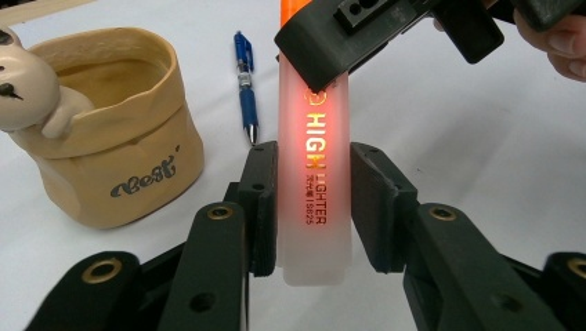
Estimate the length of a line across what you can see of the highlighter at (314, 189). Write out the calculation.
Actual span: about 5.9 cm
Edges: (314, 93), (314, 283)
Span in pixels = 283 - 93 = 190 px
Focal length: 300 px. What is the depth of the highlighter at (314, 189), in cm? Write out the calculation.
Distance from the camera = focal length * actual span / span in pixels = 300 * 5.9 / 190 = 9.3 cm
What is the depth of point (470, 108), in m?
0.256
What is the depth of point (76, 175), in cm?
12.9
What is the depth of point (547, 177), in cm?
21.2
